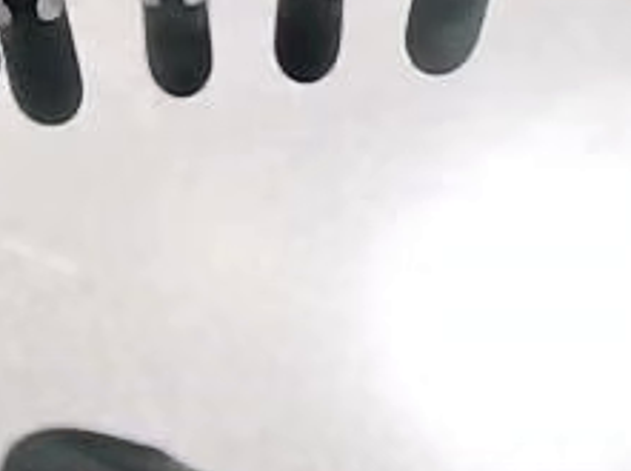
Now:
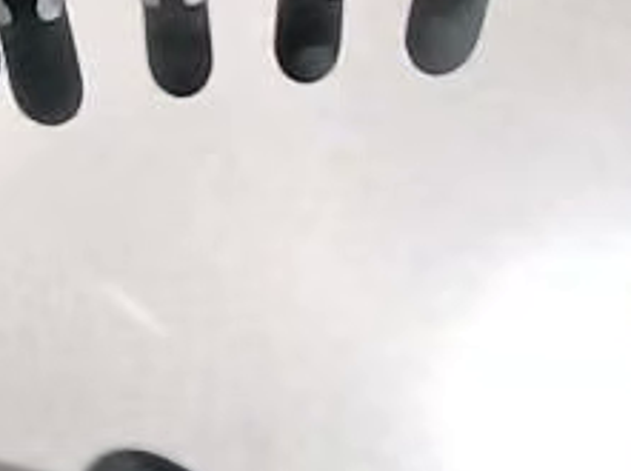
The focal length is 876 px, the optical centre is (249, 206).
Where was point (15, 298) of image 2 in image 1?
out of view
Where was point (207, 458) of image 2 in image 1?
[119, 415]
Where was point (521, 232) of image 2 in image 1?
[360, 120]
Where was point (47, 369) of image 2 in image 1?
out of view
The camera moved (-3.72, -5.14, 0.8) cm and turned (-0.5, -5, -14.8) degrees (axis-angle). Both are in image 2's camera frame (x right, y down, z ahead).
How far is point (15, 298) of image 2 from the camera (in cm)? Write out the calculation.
In image 1: out of view, so can't triangulate
Depth ~ 57.8 cm
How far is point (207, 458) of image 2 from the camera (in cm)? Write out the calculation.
In image 1: (119, 415)
Lens distortion: small
Corrected for the turn = (119, 415) rotated by (0.5, 5, 14.8) degrees = (148, 375)
Shift in y = 375 - 458 = -83 px
Pixels from centre = 375 - 206 = 169 px
Depth = (focal length * move down - pixels from centre * move ahead) / shift = (876 * (-5.14) - 169 * 0.8) / (-83) = (-4502.64 - 135.2) / (-83) = -4637.84 / (-83) = 55.9 cm
